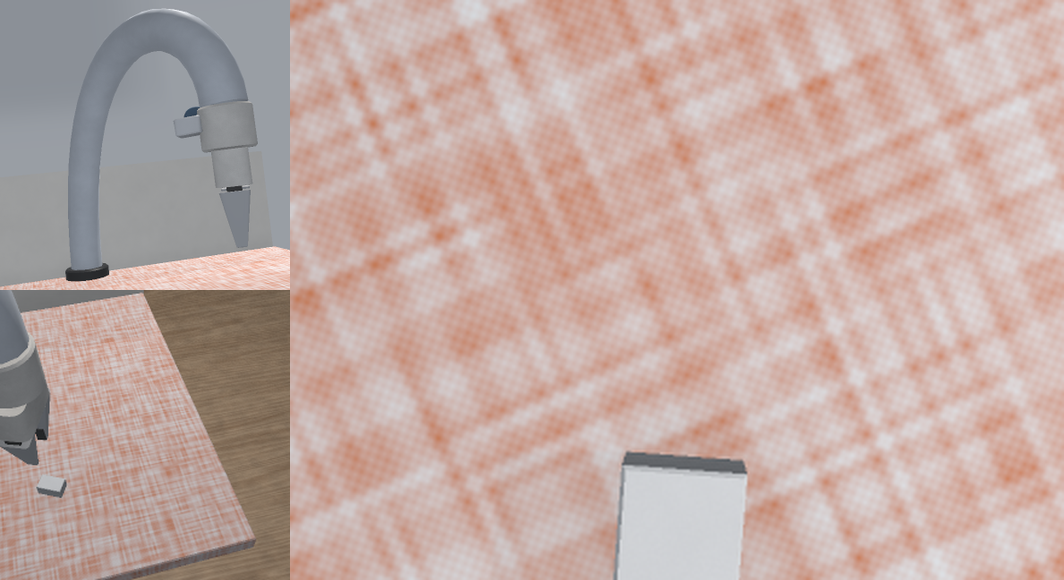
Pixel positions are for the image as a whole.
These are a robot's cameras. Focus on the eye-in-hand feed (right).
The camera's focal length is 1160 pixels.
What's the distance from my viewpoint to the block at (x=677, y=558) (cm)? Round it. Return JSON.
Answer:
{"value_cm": 22}
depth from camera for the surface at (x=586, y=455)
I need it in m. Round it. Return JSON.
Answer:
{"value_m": 0.24}
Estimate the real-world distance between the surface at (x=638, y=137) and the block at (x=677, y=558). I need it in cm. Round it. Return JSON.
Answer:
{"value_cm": 9}
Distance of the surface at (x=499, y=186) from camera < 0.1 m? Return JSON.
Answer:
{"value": false}
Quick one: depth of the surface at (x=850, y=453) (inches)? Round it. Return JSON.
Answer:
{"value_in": 9}
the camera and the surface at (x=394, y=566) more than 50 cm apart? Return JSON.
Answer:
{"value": false}
